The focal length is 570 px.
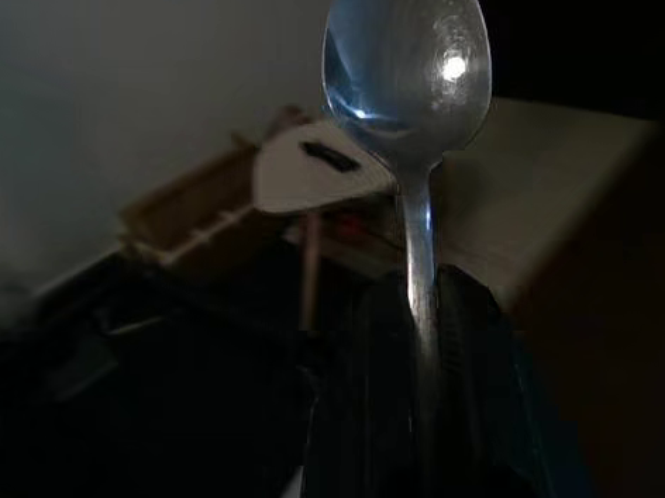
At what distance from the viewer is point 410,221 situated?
112 millimetres

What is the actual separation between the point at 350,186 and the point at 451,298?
3.032 feet

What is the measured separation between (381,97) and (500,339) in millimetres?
60

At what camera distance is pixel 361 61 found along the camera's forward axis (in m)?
0.121

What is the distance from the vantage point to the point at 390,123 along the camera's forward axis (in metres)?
0.120

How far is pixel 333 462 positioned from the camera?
7.0 centimetres

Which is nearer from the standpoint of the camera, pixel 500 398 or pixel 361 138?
pixel 500 398

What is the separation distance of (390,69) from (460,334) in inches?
2.42

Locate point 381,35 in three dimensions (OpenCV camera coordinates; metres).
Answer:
(0.011, -0.046, 0.119)

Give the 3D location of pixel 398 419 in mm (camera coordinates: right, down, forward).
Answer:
(8, 21, 72)

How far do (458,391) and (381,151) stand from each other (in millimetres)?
62

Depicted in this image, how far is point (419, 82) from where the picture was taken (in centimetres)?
11.7

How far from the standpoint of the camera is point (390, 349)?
8.1 centimetres

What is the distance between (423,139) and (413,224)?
2.1 cm

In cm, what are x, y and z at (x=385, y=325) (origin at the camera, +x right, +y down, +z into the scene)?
(0.8, 1.1, 8.5)

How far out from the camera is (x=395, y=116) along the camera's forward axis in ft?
0.392

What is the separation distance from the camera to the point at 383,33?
0.390ft

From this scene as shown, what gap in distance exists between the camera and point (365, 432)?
0.232 ft

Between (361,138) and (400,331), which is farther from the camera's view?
(361,138)
